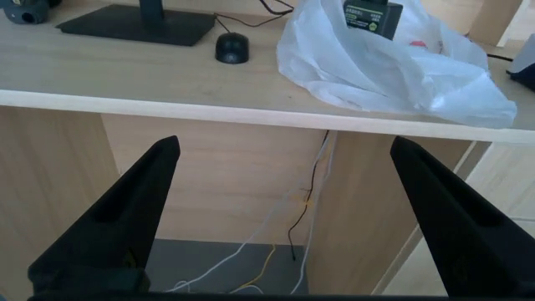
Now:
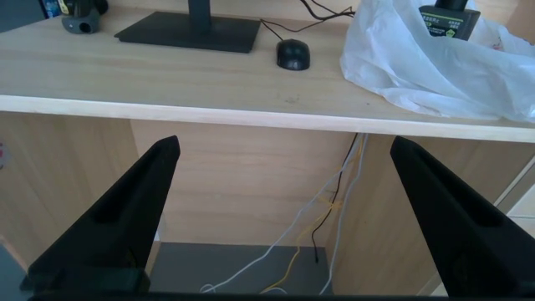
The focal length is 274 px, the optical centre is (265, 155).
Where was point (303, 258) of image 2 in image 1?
[279, 256]
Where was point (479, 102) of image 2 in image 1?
[393, 96]
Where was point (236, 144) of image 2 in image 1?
[207, 140]
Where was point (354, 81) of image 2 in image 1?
[285, 74]
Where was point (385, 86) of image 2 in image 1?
[311, 79]
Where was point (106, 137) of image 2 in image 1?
[70, 130]
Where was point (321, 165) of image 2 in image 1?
[293, 163]
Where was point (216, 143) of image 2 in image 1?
[187, 139]
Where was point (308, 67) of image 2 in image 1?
[246, 60]
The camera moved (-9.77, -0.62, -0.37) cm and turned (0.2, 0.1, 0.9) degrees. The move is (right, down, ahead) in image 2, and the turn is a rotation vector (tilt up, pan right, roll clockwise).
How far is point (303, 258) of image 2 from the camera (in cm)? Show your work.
Same point in image 1: (279, 256)
Lens distortion: small
With the camera's turn undone = (279, 256) rotated by (-0.2, -0.1, -0.9) degrees = (280, 257)
Parallax in x = 280 - 303 = -23 px
Pixels from centre = 280 - 265 = 15 px
Depth = (focal length * move right - pixels from centre * move ahead) / parallax = (274 * (-9.77) - 15 * (-0.37)) / (-23) = (-2676.98 - (-5.55)) / (-23) = -2671.43 / (-23) = 116.1 cm
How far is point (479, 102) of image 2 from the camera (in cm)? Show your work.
Same point in image 1: (393, 96)
Lens distortion: small
With the camera's turn undone = (393, 96) rotated by (-0.2, -0.1, -0.9) degrees = (391, 95)
Parallax in x = 391 - 479 = -88 px
Pixels from centre = 391 - 265 = 126 px
Depth = (focal length * move right - pixels from centre * move ahead) / parallax = (274 * (-9.77) - 126 * (-0.37)) / (-88) = (-2676.98 - (-46.62)) / (-88) = -2630.36 / (-88) = 29.9 cm
